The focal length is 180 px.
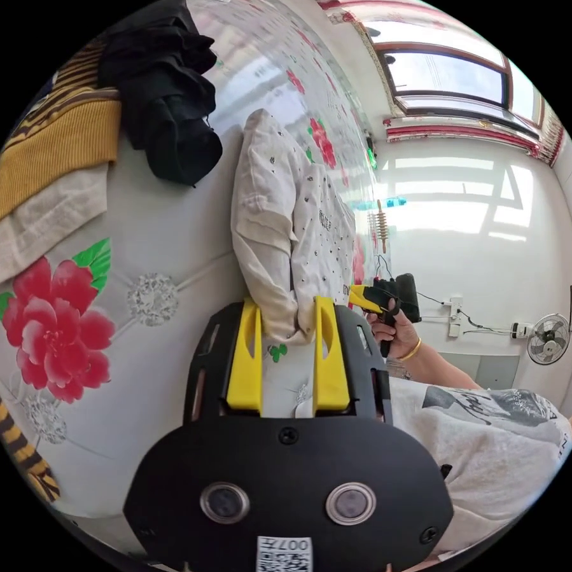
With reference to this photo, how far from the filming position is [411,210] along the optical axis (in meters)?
1.40

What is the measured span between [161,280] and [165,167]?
0.08 metres

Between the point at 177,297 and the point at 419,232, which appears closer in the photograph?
the point at 177,297

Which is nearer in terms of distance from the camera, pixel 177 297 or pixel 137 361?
pixel 137 361

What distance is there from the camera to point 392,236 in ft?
4.97

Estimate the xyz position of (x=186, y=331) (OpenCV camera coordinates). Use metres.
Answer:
(-0.079, 0.035, 0.126)

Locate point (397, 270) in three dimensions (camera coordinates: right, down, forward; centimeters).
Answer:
(104.4, -15.7, 147.6)

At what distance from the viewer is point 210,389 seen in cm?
6.2

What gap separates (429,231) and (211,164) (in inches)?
73.25

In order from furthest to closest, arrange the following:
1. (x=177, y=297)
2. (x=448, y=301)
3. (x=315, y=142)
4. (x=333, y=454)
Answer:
(x=448, y=301)
(x=315, y=142)
(x=177, y=297)
(x=333, y=454)

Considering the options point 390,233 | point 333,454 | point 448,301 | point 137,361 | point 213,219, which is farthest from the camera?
point 390,233

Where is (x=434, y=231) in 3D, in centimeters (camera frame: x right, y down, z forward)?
(136.1, -53.2, 126.9)

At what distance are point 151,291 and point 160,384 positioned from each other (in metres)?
0.07

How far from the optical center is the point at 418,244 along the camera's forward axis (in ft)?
4.47

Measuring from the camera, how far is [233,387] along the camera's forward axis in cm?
6.4

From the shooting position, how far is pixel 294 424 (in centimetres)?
4.7

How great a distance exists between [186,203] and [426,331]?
1.81m

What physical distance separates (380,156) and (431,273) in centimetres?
143.7

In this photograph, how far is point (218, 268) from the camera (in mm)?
154

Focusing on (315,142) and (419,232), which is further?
(419,232)

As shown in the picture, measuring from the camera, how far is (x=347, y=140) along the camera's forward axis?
0.65 meters

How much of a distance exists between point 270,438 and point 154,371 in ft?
0.36

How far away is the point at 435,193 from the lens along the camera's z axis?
1245 millimetres
